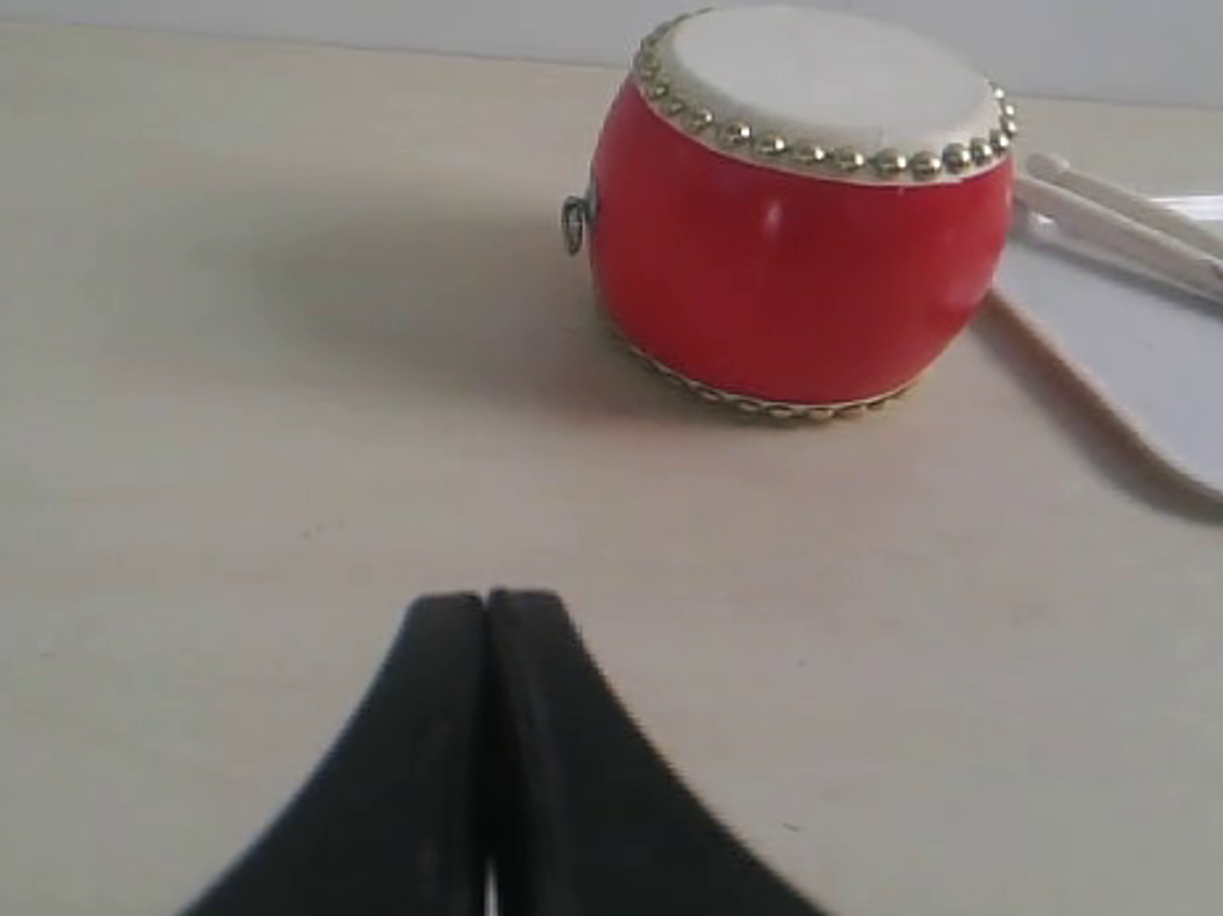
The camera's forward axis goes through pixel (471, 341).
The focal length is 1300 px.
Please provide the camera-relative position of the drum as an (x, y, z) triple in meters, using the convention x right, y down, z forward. (0.094, -0.037, 0.384)
